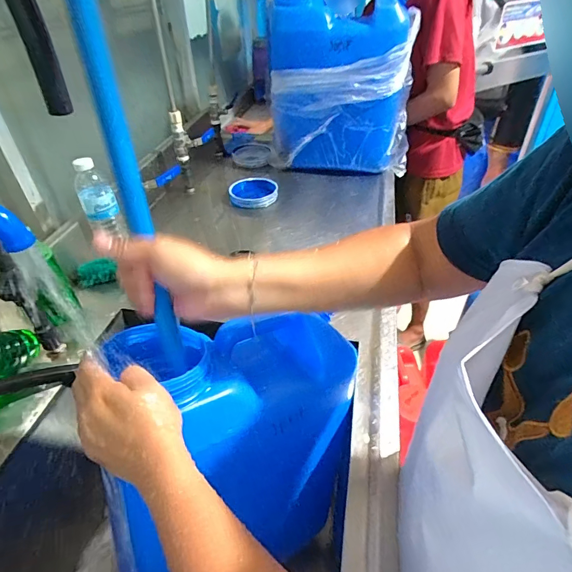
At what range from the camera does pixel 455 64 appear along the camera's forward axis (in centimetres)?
100.0

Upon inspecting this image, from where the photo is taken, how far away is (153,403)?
1.062 feet

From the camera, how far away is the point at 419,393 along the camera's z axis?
1.05m

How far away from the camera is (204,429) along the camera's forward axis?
385mm

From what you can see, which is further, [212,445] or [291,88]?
[291,88]

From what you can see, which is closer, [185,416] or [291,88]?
[185,416]

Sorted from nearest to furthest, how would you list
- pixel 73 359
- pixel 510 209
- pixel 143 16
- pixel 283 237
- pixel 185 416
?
pixel 510 209 < pixel 185 416 < pixel 73 359 < pixel 283 237 < pixel 143 16

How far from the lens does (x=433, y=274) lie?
378mm

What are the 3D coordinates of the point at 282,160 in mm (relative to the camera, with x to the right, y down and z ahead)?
(-11, -352, 1080)

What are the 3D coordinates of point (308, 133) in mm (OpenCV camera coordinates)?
(59, -395, 995)

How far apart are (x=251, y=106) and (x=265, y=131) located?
25.8 cm

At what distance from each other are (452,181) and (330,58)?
1.975ft

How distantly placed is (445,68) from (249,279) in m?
0.97

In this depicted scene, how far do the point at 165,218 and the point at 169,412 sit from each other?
2.537 feet

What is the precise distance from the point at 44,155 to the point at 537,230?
2.739ft

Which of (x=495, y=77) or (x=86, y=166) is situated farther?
(x=495, y=77)

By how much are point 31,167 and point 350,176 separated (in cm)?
74.7

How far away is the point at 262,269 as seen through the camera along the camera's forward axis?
355 mm

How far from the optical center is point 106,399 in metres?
0.33

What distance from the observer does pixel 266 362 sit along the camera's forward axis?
0.49 m

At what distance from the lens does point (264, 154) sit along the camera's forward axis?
1.12 m

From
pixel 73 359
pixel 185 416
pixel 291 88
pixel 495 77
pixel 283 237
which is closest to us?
pixel 185 416

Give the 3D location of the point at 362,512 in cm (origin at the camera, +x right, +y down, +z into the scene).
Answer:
(8.6, 25.5, 43.3)
